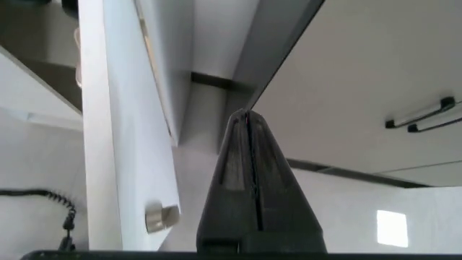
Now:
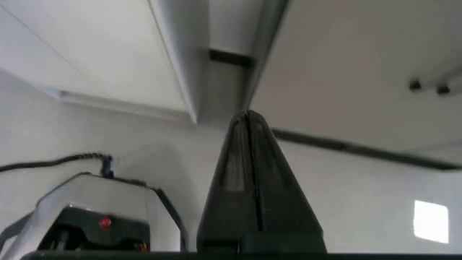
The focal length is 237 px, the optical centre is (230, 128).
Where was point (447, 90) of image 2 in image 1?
[416, 130]
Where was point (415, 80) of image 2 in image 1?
[390, 120]
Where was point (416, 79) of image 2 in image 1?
[392, 119]
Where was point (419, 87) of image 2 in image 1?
[393, 126]
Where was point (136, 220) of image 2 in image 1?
out of view
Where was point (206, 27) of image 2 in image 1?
[190, 51]
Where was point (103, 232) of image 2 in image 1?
out of view
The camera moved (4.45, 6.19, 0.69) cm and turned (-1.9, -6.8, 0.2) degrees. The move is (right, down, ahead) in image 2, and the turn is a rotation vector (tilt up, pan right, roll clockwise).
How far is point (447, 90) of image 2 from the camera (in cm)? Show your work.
In image 1: (416, 130)
Lens distortion: small
Without the rotation = (416, 130) rotated by (1.9, 6.8, -0.2) degrees = (466, 121)
Disparity in y = 121 - 90 = 31 px
Pixels from centre = 121 - 128 = -7 px
Depth = (focal length * move down - pixels from centre * move ahead) / disparity = (237 * 6.19 - (-7) * 0.69) / 31 = (1467.03 - (-4.83)) / 31 = 1471.86 / 31 = 47.5 cm
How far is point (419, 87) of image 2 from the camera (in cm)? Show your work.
In image 1: (393, 126)
Lens distortion: small
Without the rotation = (393, 126) rotated by (1.9, 6.8, -0.2) degrees = (439, 117)
Disparity in y = 117 - 87 = 30 px
Pixels from centre = 117 - 128 = -11 px
Depth = (focal length * move down - pixels from centre * move ahead) / disparity = (237 * 6.19 - (-11) * 0.69) / 30 = (1467.03 - (-7.59)) / 30 = 1474.62 / 30 = 49.2 cm
